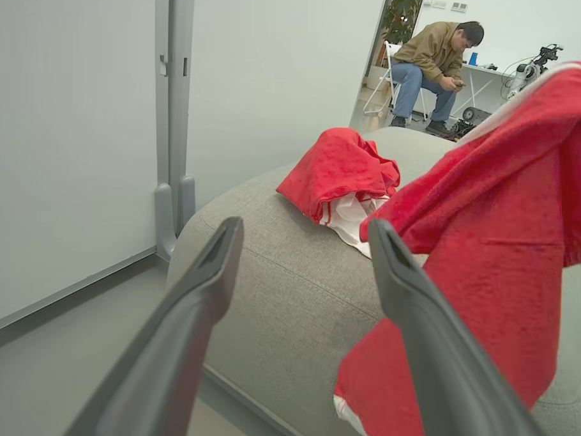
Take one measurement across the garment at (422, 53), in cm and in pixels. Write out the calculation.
Physical size: about 50.1 cm
Endpoints: (394, 58), (453, 49)
Size in the image = sqrt((453 - 394)^2 + (58 - 49)^2) = 60 px
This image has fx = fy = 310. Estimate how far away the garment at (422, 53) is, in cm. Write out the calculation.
Distance from the camera = focal length * physical size / size in the image = 310 * 50.1 / 60 = 258.9 cm
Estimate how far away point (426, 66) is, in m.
2.687
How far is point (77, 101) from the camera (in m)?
0.483
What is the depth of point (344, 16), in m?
1.052
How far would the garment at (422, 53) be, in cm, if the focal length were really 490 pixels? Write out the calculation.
Distance from the camera = focal length * physical size / size in the image = 490 * 50.1 / 60 = 409.1 cm
